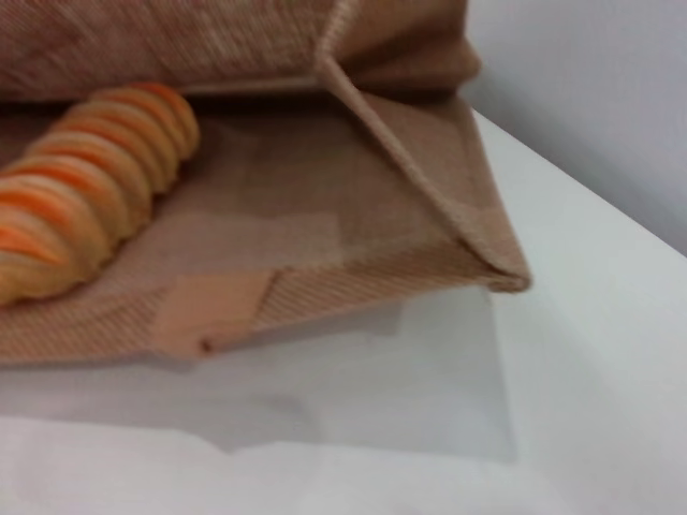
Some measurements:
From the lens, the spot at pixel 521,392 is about 26.1 cm away.
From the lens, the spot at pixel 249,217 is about 31.0 cm away.
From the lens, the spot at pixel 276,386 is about 25.4 cm away.
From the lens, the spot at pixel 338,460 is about 23.4 cm away.
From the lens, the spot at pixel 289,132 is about 36.8 cm away.
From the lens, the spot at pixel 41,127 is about 36.0 cm away.
